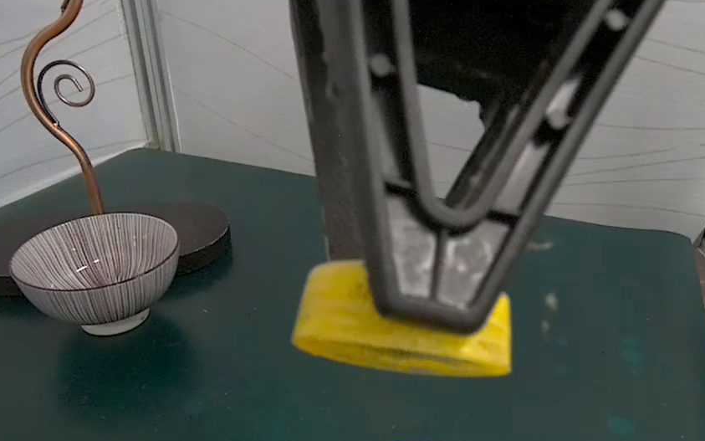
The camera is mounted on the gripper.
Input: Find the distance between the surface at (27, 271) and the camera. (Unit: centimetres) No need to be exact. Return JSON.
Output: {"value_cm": 43}
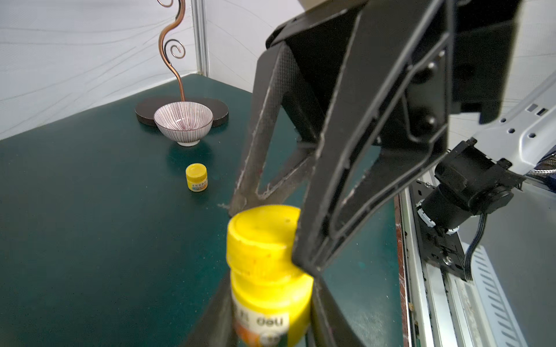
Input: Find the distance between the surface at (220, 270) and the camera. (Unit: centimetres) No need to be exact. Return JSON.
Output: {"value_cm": 25}
